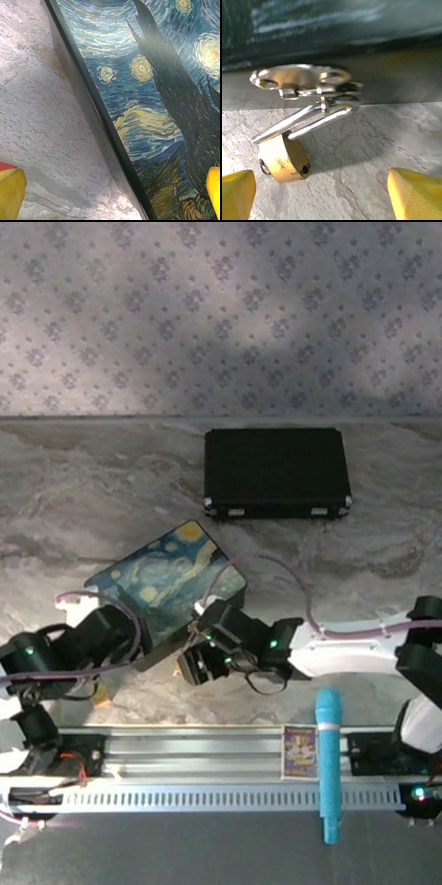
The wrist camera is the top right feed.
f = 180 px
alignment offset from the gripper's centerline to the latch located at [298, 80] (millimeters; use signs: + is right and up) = -6, 60
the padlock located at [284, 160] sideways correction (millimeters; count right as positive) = -21
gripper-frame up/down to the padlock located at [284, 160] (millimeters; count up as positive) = 2
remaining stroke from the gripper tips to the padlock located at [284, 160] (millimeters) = 11
